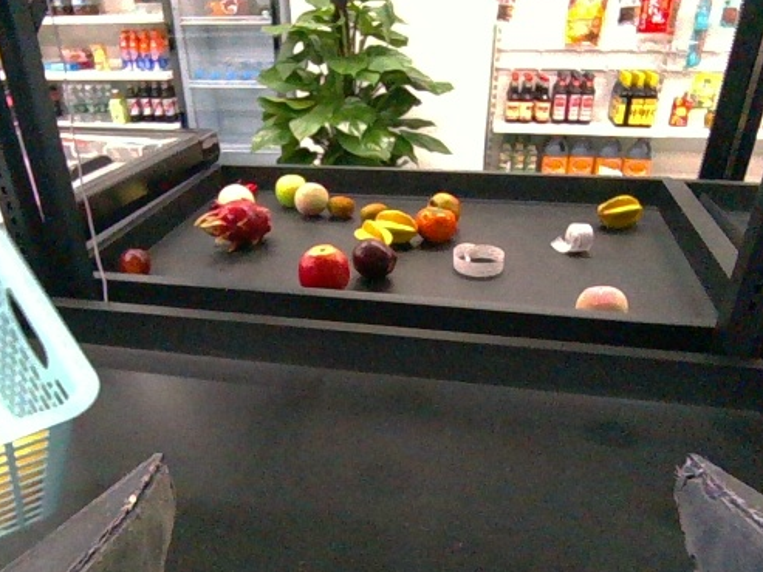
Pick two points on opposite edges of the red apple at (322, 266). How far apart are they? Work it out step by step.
True size ≈ 8.8 cm
Edges: (299, 266), (348, 266)
Size in the image = 348 - 299 = 49 px
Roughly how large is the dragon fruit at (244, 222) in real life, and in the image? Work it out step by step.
True size ≈ 13.4 cm
Edges: (209, 233), (270, 216)
Size in the image = √((270 - 209)² + (233 - 216)²) = 63 px
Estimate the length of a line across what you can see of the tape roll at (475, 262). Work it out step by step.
True size ≈ 9.4 cm
Edges: (454, 260), (503, 260)
Size in the image = 503 - 454 = 49 px
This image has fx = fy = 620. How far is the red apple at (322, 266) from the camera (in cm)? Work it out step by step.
Distance = focal length · true size / size in the image = 620 · 8.8 / 49 = 111.3 cm
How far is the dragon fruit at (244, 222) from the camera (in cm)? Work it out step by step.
Distance = focal length · true size / size in the image = 620 · 13.4 / 63 = 131.9 cm
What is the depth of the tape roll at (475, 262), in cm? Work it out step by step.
Distance = focal length · true size / size in the image = 620 · 9.4 / 49 = 118.9 cm
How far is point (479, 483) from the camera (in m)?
0.703
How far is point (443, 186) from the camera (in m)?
1.532
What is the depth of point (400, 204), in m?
1.497
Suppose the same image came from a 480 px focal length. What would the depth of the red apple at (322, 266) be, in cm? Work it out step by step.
Distance = focal length · true size / size in the image = 480 · 8.8 / 49 = 86.2 cm
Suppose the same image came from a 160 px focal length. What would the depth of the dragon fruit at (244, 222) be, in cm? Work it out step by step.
Distance = focal length · true size / size in the image = 160 · 13.4 / 63 = 34.0 cm
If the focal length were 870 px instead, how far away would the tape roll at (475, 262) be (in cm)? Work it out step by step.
Distance = focal length · true size / size in the image = 870 · 9.4 / 49 = 166.9 cm
